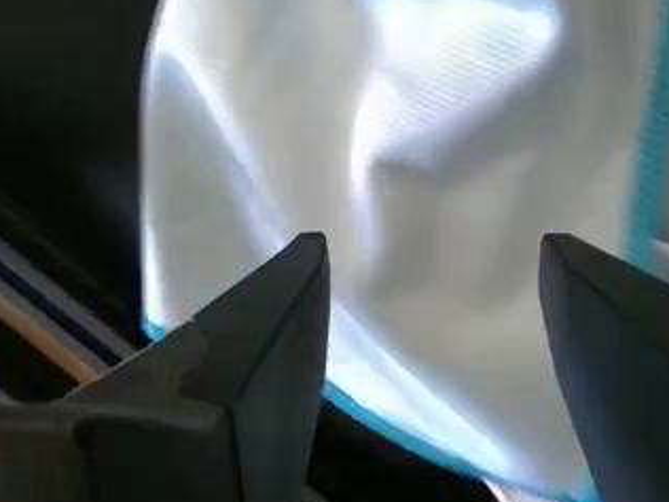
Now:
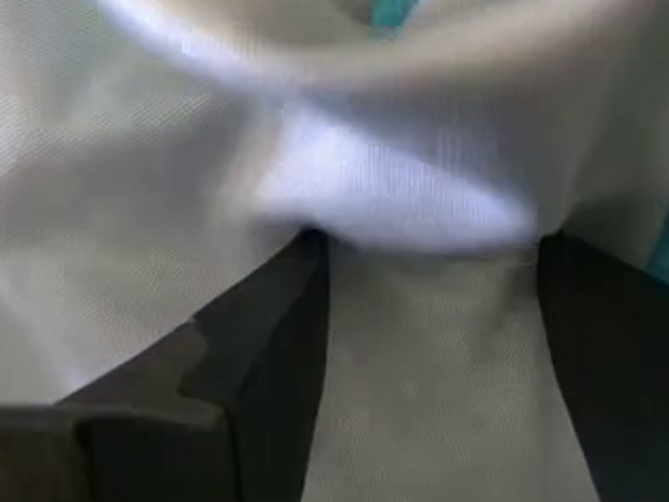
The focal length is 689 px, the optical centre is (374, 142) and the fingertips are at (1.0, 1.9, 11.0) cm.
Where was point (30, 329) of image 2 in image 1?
[249, 195]
